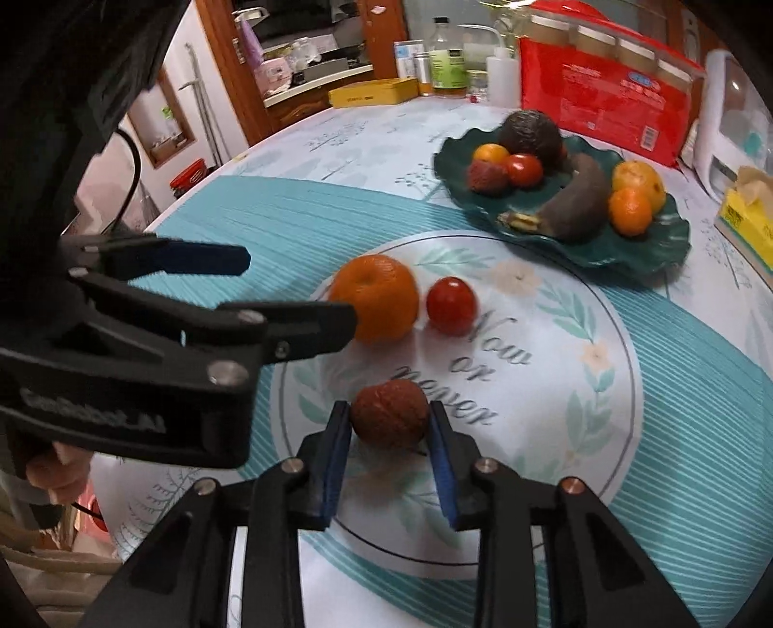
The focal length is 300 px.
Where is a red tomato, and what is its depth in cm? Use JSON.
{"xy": [452, 305], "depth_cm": 13.6}
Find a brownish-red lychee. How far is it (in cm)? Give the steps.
Pixel: (390, 419)
Endpoints: (350, 413), (429, 414)
Apparent span = √((429 - 350)² + (414 - 413)²) = 79 px
True span ≈ 3.0 cm
Depth = focal length × true span / apparent span = 300 × 3.0 / 79 = 11.4 cm
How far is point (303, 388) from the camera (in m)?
0.15
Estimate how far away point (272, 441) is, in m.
0.13
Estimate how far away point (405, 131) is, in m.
0.34
